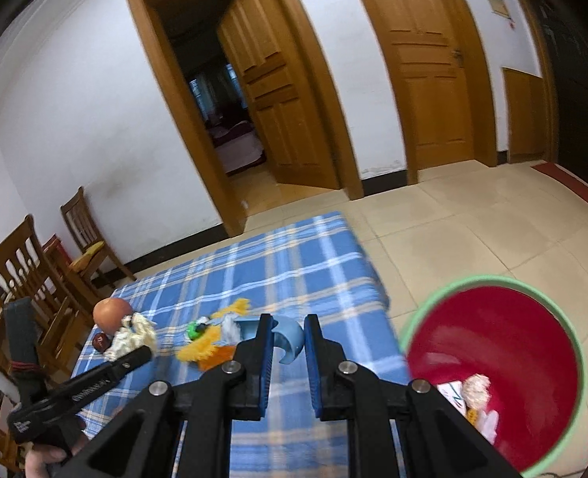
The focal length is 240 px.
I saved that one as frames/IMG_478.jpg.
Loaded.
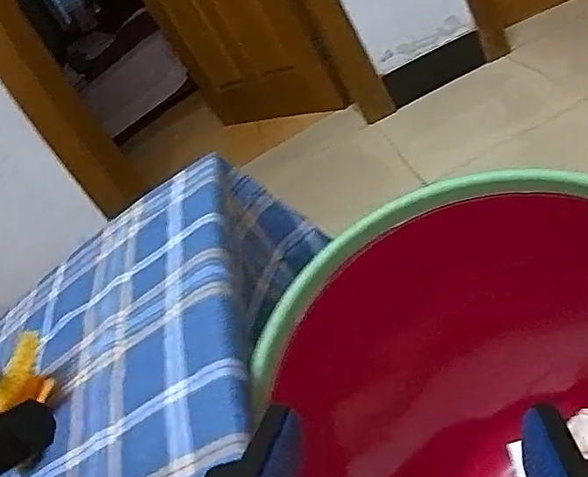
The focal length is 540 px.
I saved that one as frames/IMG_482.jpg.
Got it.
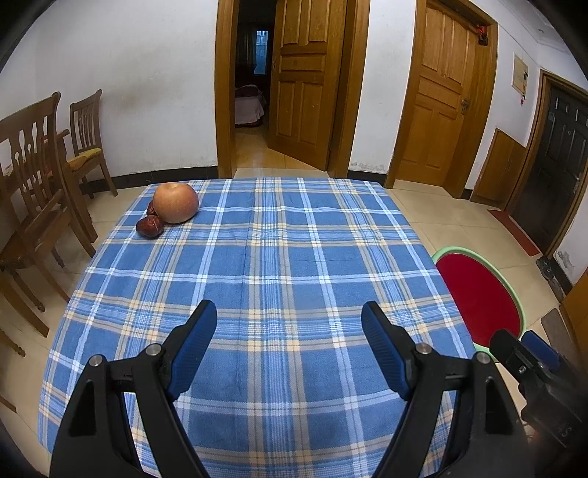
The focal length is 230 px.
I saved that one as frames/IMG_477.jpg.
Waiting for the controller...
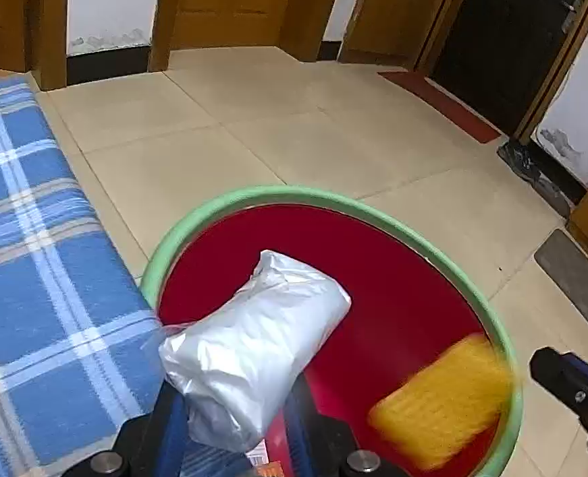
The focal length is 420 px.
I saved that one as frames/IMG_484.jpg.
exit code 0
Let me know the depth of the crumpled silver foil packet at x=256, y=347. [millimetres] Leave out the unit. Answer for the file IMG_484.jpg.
103

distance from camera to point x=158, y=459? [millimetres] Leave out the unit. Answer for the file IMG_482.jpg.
238

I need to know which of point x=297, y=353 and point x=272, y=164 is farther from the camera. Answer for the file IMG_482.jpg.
point x=272, y=164

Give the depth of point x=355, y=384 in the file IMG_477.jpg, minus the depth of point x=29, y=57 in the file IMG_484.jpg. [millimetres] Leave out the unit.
-1152

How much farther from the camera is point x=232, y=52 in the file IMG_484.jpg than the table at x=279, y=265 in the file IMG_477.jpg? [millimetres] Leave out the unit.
1646

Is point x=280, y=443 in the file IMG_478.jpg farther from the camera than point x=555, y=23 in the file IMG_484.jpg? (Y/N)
N

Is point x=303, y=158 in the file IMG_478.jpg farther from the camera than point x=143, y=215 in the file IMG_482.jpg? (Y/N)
Y

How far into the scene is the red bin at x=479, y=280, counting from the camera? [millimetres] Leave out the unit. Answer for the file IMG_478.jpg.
225

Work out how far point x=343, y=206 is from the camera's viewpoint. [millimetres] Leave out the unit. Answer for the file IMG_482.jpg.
1429

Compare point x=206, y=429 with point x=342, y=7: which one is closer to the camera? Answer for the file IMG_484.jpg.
point x=206, y=429

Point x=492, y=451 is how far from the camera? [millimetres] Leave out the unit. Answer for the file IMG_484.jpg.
190

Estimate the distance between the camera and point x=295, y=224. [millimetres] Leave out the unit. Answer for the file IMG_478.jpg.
415

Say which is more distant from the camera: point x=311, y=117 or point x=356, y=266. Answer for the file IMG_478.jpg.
point x=311, y=117

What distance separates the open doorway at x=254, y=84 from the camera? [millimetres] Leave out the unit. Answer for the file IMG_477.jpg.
3066

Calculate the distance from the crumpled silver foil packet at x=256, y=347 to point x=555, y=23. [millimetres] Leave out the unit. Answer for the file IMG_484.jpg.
2792

